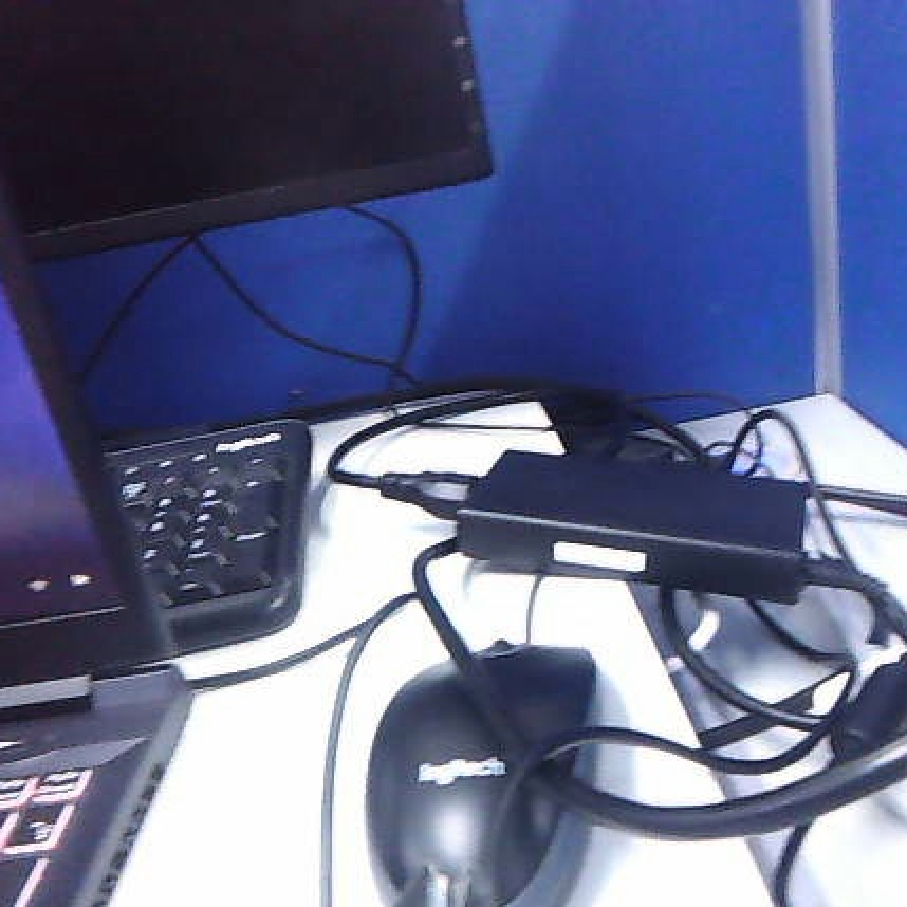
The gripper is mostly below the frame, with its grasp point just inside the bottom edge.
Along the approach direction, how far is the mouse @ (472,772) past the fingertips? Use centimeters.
10 cm

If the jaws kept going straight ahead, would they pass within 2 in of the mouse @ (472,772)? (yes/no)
No

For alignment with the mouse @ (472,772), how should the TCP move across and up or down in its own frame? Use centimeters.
1 cm to the left, 9 cm down

